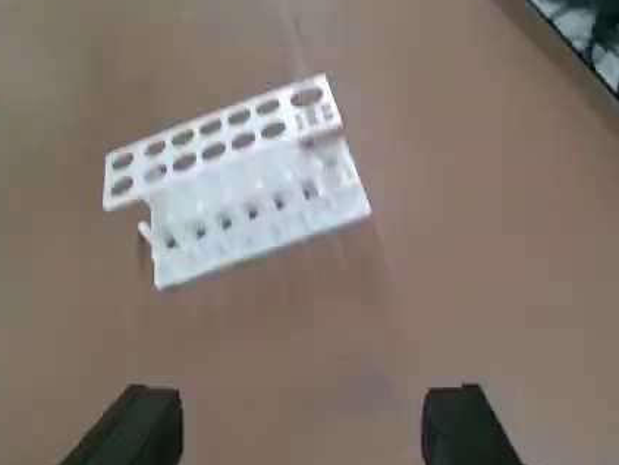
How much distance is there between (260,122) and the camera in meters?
0.51

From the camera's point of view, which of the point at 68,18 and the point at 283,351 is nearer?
the point at 283,351

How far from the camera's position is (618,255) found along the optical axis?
440 mm

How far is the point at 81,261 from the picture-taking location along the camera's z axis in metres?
0.61

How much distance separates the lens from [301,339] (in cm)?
48.2

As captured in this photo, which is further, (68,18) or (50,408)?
(68,18)

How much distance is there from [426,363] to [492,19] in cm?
43.0

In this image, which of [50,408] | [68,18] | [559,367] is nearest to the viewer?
[559,367]

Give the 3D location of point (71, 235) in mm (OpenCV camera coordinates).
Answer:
(-263, 3, 642)

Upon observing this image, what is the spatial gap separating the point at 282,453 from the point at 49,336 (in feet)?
0.91

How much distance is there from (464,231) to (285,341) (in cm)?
18.3

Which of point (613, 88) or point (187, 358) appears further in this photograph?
point (613, 88)

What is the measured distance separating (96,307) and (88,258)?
0.07 meters

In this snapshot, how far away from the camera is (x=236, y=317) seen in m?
0.51

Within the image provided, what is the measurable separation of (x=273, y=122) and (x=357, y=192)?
10.8 cm

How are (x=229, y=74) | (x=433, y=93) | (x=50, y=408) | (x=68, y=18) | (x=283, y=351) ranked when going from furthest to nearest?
(x=68, y=18)
(x=229, y=74)
(x=433, y=93)
(x=50, y=408)
(x=283, y=351)

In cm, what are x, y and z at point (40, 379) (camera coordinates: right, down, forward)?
(-24.8, 13.5, 53.9)

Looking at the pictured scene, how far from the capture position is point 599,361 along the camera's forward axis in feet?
1.31

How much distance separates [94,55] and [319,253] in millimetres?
549

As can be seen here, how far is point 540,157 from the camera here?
51.6 cm

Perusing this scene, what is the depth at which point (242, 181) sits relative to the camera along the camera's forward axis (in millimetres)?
545

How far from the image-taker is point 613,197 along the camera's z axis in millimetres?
470

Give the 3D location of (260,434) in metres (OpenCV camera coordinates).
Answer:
(-0.037, 0.156, 0.444)
